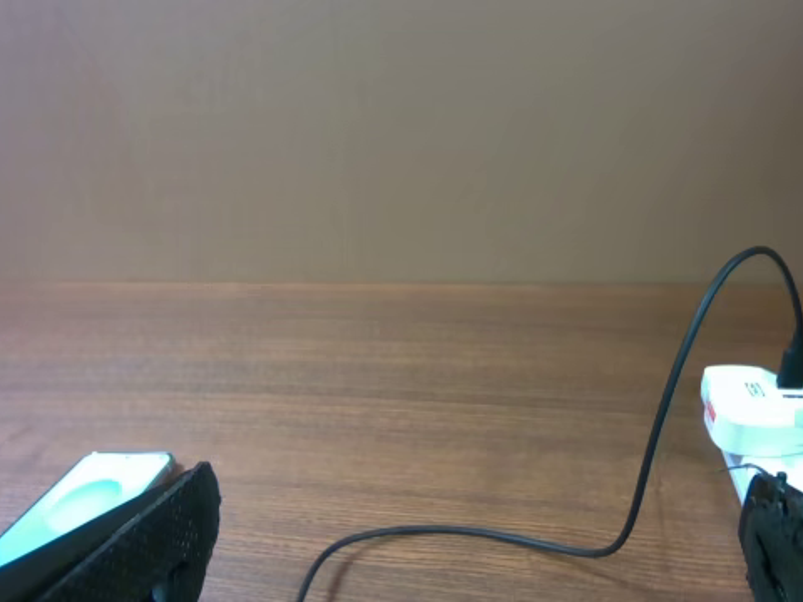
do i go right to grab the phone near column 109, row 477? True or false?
False.
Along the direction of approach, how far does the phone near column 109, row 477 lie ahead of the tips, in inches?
8.0 inches along the approach axis.
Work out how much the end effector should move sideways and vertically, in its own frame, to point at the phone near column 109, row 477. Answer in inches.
Go 9.8 inches left and 7.3 inches down.
